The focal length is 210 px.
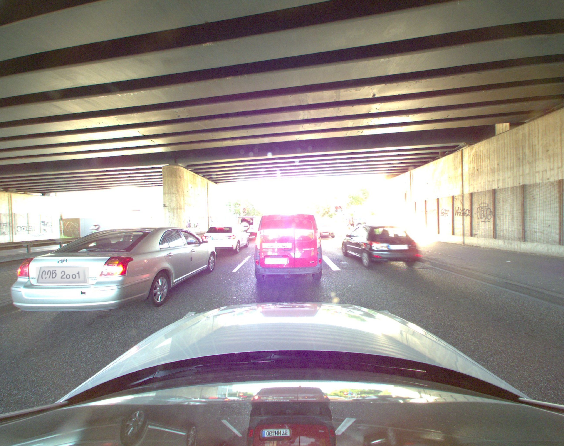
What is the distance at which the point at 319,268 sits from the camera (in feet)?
17.0

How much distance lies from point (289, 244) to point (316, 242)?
671mm

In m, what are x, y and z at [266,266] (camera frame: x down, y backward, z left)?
(1.07, -5.17, 0.47)

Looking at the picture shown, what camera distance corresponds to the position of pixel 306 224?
5.27m

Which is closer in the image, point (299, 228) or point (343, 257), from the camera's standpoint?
point (299, 228)

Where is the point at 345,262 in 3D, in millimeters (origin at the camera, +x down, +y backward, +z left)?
(1473, -7698, -2183)

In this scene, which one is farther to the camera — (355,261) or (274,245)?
(355,261)

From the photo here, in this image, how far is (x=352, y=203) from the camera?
67.9 metres

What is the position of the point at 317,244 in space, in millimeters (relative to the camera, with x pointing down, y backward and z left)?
(555, -5266, -789)

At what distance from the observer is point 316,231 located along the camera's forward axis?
208 inches

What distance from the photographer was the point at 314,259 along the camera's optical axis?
5.24 metres

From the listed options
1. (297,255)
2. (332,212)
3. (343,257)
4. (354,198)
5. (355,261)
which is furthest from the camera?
(332,212)

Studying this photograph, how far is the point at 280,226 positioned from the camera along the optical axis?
17.1ft

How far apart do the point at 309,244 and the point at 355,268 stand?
2453mm

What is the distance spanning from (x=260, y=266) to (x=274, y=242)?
67 centimetres

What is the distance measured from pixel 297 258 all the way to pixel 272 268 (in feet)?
2.12

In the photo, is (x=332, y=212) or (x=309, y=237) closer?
(x=309, y=237)

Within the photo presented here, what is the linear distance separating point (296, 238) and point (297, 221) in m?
0.41

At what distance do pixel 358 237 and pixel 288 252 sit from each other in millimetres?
3768

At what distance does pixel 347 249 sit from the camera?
9013mm

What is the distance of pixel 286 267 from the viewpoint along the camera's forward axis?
203 inches

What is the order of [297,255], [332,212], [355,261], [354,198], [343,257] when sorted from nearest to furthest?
[297,255], [355,261], [343,257], [354,198], [332,212]

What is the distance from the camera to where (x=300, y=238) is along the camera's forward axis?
17.1 feet
